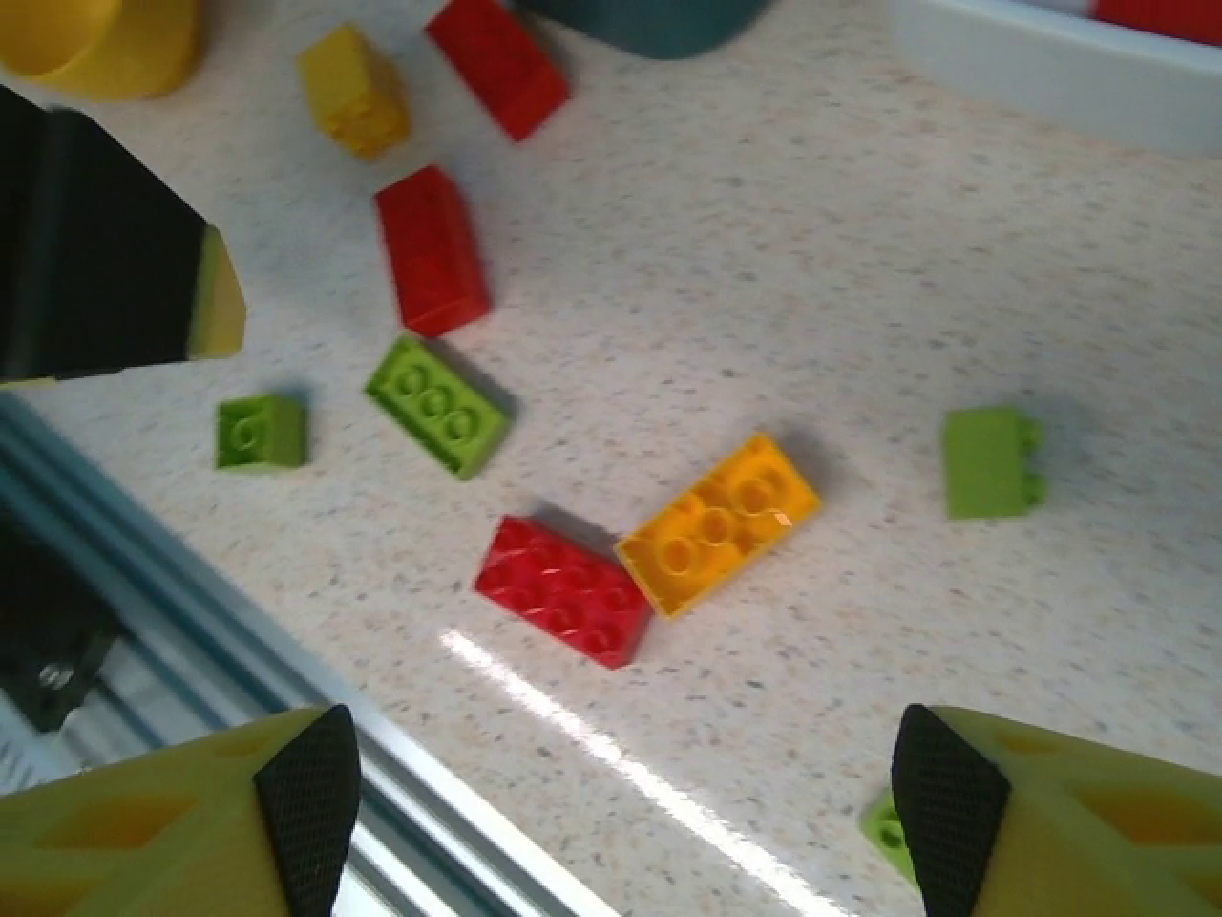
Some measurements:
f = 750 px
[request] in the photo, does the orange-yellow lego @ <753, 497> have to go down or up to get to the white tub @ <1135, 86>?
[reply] up
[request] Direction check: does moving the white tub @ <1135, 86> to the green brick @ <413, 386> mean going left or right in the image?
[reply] left
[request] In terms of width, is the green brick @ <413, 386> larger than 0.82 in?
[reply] yes
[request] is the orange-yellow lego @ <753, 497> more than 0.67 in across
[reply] yes
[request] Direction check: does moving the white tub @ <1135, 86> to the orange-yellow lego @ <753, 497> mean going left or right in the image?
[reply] left
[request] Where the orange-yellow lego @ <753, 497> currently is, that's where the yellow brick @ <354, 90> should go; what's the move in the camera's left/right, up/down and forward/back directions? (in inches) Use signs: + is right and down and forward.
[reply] (6, 7, -3)
